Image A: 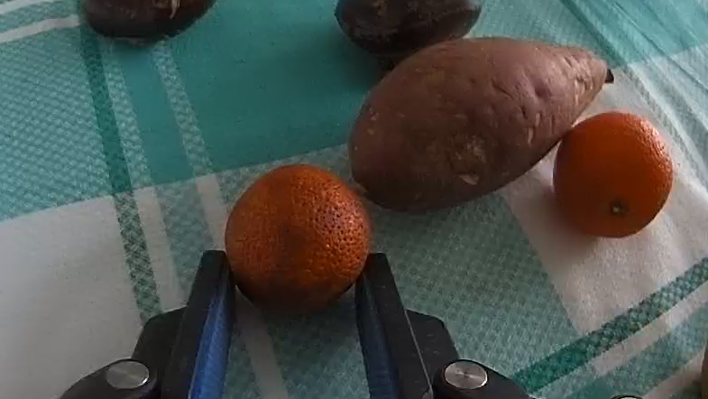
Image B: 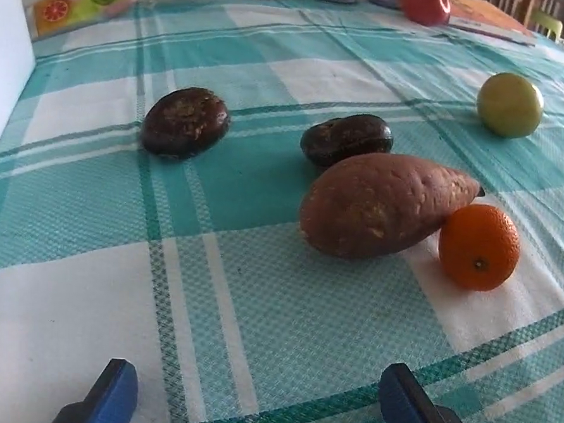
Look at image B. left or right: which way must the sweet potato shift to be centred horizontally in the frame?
left
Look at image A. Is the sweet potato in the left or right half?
right
